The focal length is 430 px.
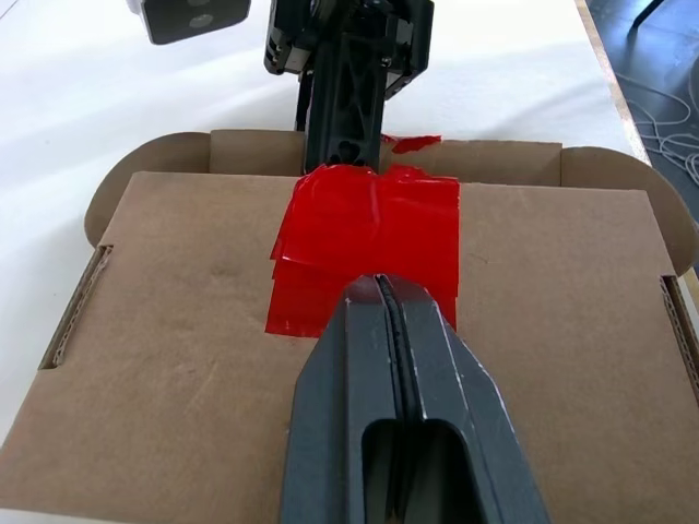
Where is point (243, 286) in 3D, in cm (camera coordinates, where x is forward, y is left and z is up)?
(11.0, 2.7, -0.6)

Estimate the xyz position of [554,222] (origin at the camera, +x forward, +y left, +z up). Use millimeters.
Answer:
(116, -55, 11)

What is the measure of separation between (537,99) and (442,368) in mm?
210

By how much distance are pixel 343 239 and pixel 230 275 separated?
0.031m

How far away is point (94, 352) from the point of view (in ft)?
0.330

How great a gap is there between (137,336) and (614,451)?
0.350 feet

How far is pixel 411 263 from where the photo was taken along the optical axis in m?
0.106

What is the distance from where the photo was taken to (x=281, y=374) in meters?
0.096

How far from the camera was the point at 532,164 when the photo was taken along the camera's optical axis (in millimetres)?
169

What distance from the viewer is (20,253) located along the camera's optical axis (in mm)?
202

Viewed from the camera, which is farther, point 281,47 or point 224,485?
point 281,47

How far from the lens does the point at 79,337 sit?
10.3 centimetres

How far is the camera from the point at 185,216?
4.90 inches

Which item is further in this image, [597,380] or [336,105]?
[336,105]

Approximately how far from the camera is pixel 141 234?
0.400ft

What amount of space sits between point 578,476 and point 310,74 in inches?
5.88

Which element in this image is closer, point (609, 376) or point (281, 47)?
point (609, 376)

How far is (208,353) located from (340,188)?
2.12 inches

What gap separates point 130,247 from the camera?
11.9 centimetres

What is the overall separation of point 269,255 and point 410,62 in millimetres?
85

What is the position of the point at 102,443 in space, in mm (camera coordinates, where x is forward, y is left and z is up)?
(88, 51, -38)
